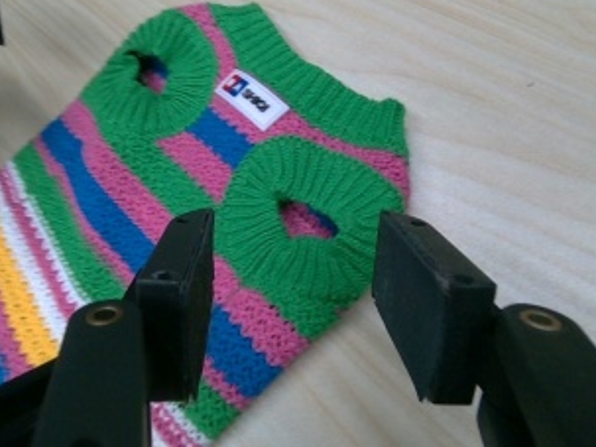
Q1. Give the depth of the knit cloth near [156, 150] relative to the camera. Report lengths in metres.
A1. 0.18 m

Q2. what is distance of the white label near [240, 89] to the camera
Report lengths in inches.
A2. 7 in

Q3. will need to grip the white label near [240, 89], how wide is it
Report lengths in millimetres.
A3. 13 mm

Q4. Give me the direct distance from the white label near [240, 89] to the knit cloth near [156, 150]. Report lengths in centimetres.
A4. 4 cm

